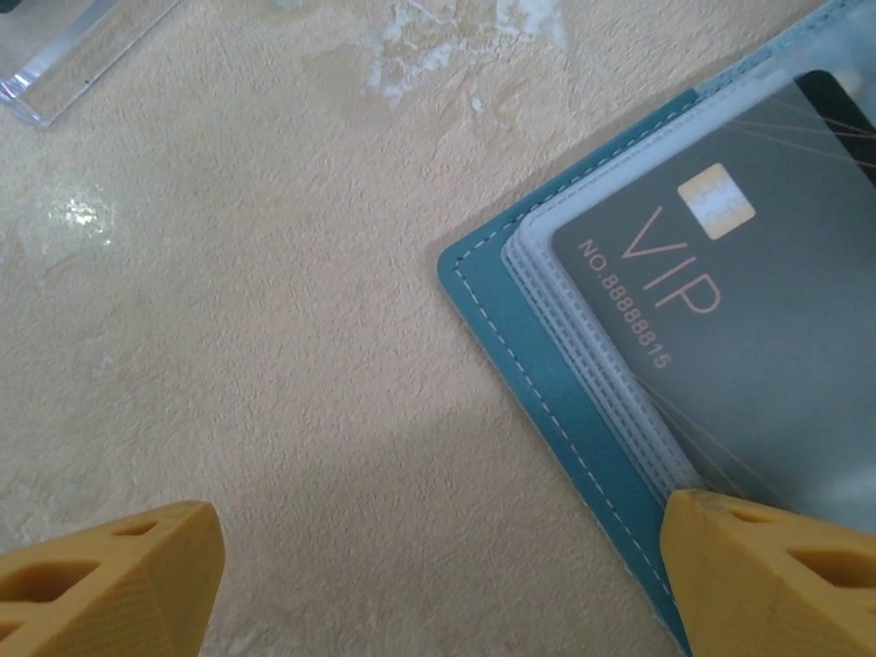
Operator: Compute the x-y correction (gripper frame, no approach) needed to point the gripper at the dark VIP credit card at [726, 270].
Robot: 4.9 cm right, 4.1 cm up
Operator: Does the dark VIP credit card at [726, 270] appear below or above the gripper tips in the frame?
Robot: Above
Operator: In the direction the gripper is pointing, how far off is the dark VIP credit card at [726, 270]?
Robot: About 1.6 cm
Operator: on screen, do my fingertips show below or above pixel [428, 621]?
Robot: Above
